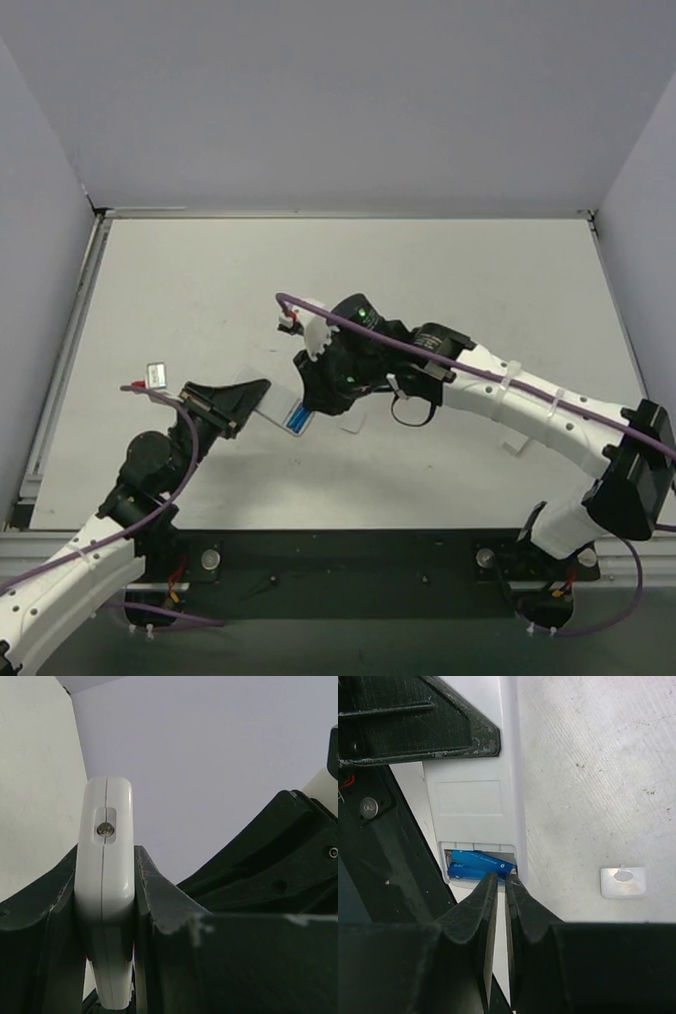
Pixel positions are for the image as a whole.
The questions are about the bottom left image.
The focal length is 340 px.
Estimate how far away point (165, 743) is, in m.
0.904
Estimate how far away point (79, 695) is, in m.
0.992
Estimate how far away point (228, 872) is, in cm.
20.6
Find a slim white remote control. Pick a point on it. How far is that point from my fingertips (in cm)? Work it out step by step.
Where the fingertips would meet: pixel (111, 850), depth: about 14.9 cm
Slim white remote control: pixel (105, 859), depth: about 9.5 cm
Ahead = object depth - fingertip depth = 9.5 - 14.9 = -5.4 cm
Right of the fingertips: about 0.0 cm
Down from the fingertips: about -0.4 cm
Distance = sqrt(ahead^2 + right^2 + down^2) = sqrt((-5.4)^2 + 0.0^2 + (-0.4)^2) = 5.4 cm
